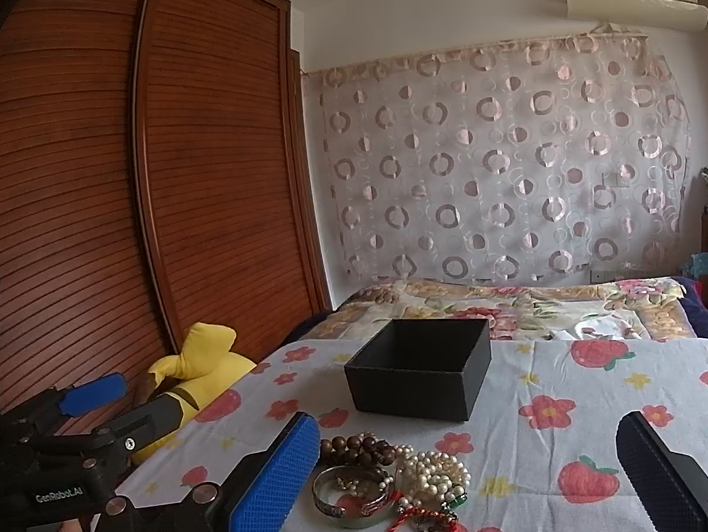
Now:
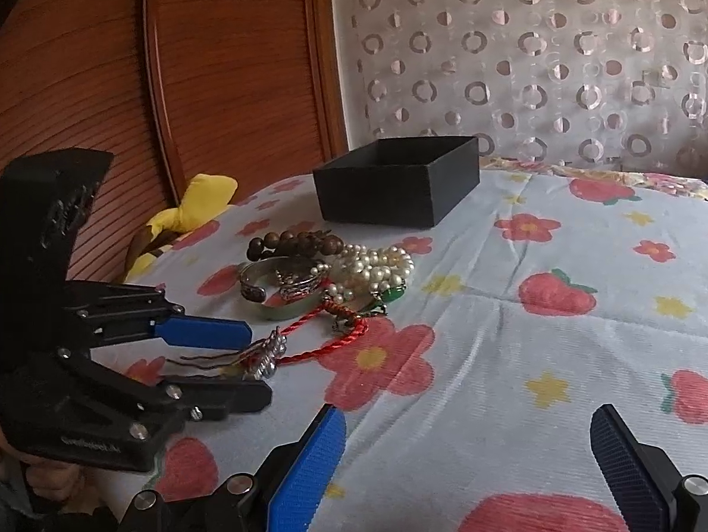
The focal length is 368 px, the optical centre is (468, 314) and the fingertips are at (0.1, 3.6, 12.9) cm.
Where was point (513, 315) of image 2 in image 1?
[560, 508]
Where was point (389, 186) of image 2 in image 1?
[424, 387]
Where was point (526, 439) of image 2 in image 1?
out of view
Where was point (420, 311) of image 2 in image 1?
[486, 515]
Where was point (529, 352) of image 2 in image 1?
out of view
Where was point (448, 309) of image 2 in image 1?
[508, 510]
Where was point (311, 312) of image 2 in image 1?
[392, 525]
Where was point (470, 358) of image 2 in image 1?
out of view
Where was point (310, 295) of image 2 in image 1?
[384, 508]
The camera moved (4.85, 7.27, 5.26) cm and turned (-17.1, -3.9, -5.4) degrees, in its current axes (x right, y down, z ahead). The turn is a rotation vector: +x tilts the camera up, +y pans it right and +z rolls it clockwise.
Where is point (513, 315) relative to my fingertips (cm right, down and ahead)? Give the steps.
In image 1: (560, 508)
Lens distortion: too large to triangulate
Depth by eye ≈ 21.1 cm
Right of the camera = (x − centre x) × depth ÷ focal length = (513 − 468) × 21.1 ÷ 368 = 2.6 cm
Down from the camera = (y − centre y) × depth ÷ focal length = (315 − 314) × 21.1 ÷ 368 = 0.1 cm
From the fingertips = (right, down, depth) − fingertips = (2.6, 0.1, 21.1) − (0.1, 3.6, 12.9) = (2.5, -3.5, 8.2) cm
Between the fingers? no
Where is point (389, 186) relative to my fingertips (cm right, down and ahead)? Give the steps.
In image 1: (424, 387)
Lens distortion: too large to triangulate
Depth by eye ≈ 29.4 cm
Right of the camera ≈ -6.6 cm
Down from the camera ≈ -10.8 cm
From the fingertips = (right, down, depth) − fingertips = (-6.6, -10.8, 29.4) − (0.1, 3.6, 12.9) = (-6.7, -14.4, 16.5) cm
Between the fingers? no
